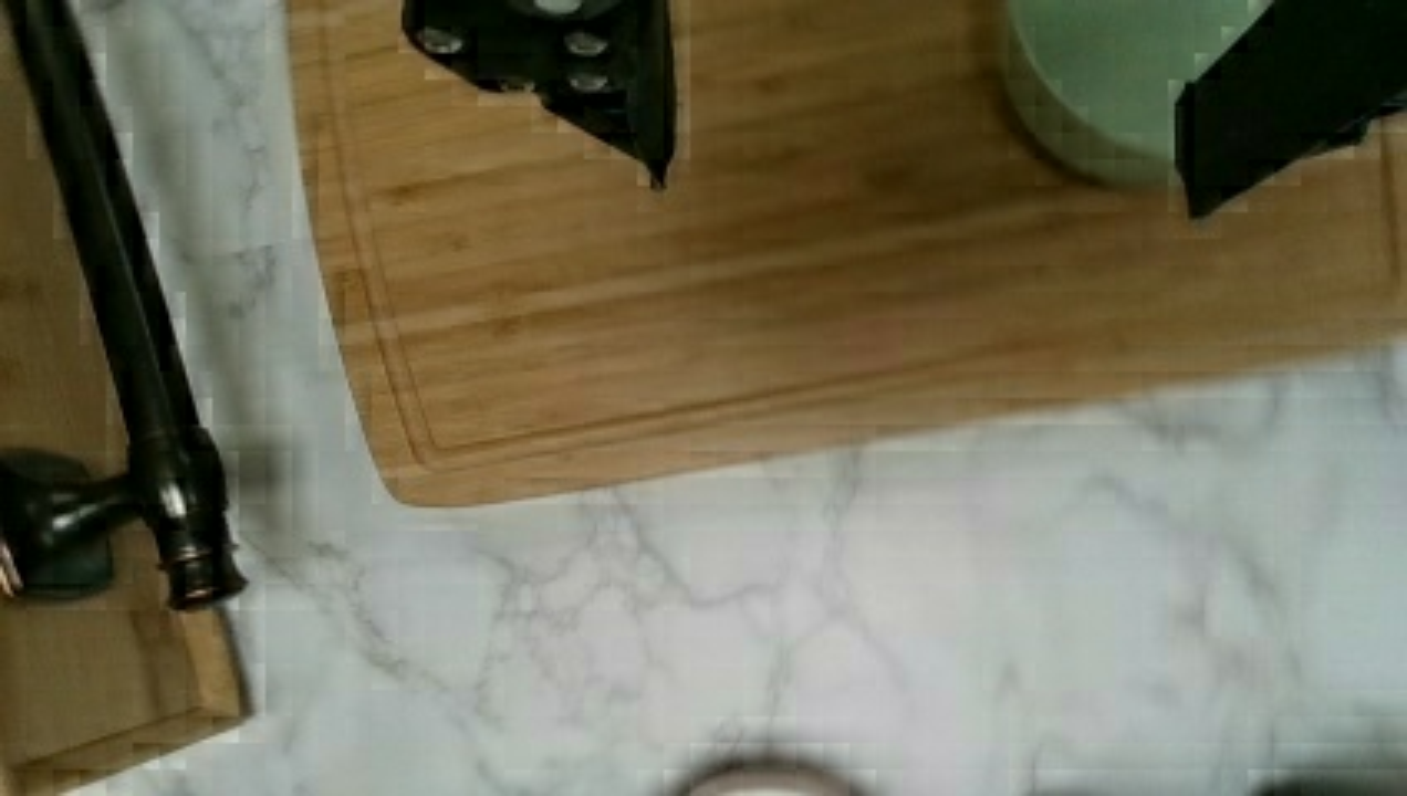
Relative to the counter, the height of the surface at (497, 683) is 0 mm.
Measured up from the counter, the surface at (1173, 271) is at 16 mm.
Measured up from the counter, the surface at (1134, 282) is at 16 mm.
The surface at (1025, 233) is 16 mm above the counter.
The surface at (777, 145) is 15 mm above the counter.
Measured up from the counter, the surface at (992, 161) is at 16 mm.
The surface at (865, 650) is 0 mm above the counter.
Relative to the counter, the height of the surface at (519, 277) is 16 mm.
